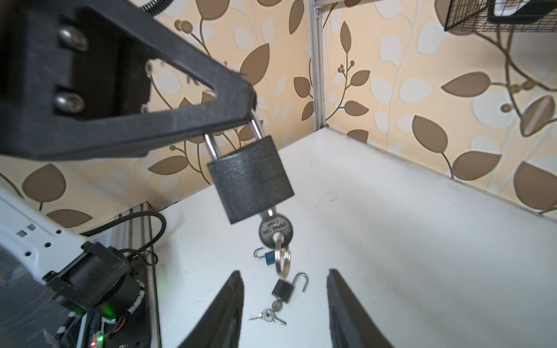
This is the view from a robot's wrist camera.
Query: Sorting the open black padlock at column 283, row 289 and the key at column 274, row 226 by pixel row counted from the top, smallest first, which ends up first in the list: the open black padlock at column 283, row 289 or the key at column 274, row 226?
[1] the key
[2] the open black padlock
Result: 1
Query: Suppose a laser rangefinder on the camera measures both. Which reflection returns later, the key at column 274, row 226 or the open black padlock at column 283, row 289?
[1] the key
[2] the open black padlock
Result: 2
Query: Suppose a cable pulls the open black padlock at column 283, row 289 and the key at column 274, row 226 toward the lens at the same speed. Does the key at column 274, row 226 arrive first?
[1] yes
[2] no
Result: 1
